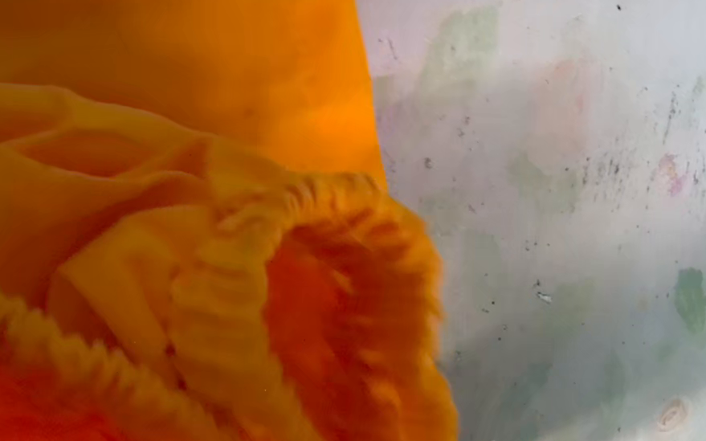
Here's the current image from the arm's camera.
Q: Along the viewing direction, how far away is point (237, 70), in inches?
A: 7.2 in.
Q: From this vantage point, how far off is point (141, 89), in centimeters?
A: 17.1 cm.
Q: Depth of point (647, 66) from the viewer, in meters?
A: 0.294 m.
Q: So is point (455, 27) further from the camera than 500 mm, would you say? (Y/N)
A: N.
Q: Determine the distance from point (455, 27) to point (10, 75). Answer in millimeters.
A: 163 mm.
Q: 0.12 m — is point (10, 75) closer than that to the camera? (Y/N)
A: N.
